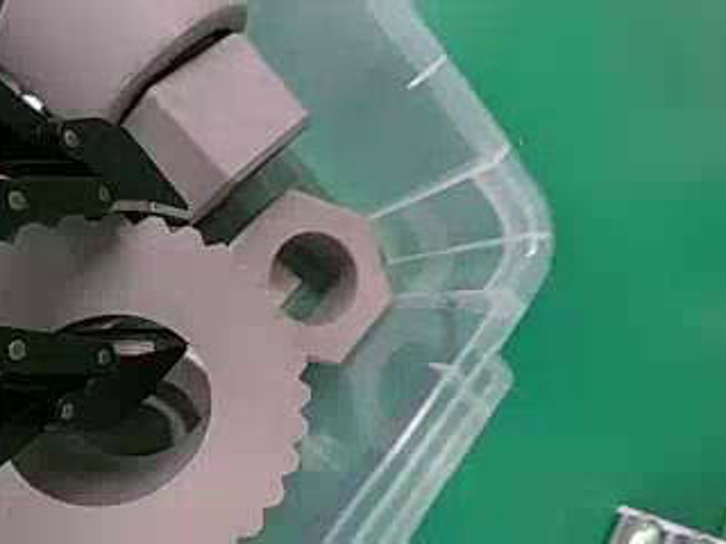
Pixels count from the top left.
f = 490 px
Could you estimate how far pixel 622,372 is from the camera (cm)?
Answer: 45.1 cm.
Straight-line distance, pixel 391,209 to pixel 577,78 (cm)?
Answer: The distance is about 30.4 cm.
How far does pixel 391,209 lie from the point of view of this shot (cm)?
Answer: The camera is 29.6 cm from pixel 391,209.
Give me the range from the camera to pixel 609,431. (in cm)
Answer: The depth is 43.5 cm.
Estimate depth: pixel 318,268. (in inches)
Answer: Pixel 318,268 sits about 12.4 in away.
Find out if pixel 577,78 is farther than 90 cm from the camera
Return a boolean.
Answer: false
